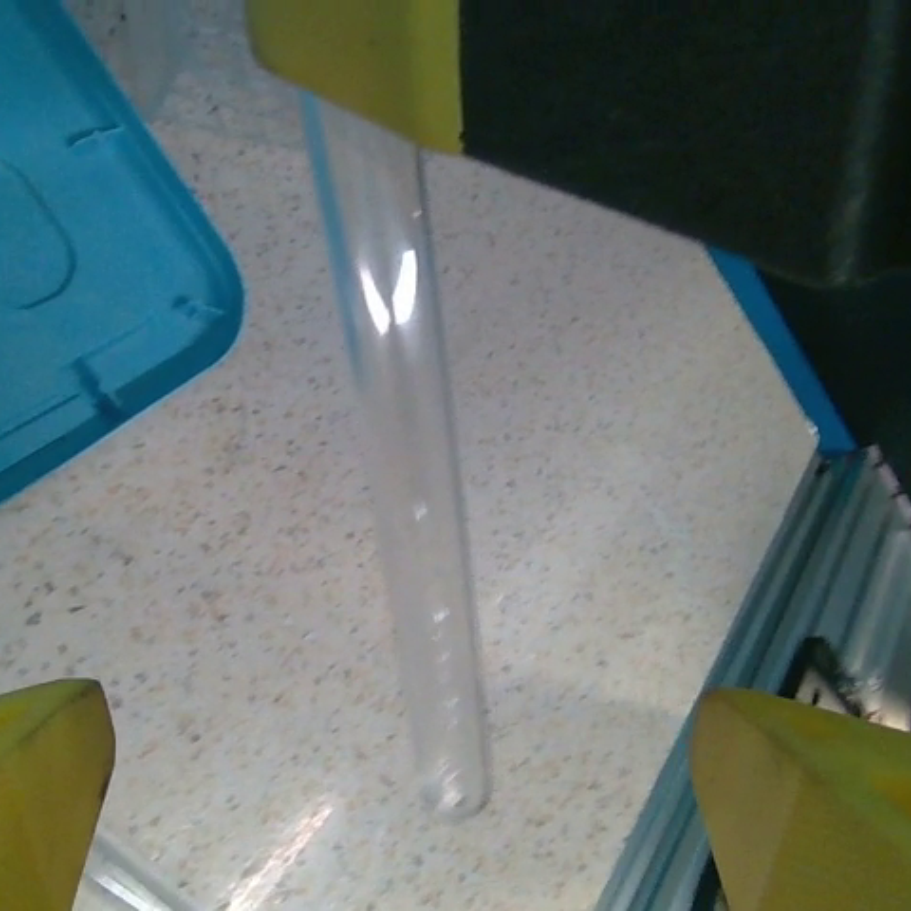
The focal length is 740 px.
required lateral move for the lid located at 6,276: left
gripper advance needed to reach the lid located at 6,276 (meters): 0.16
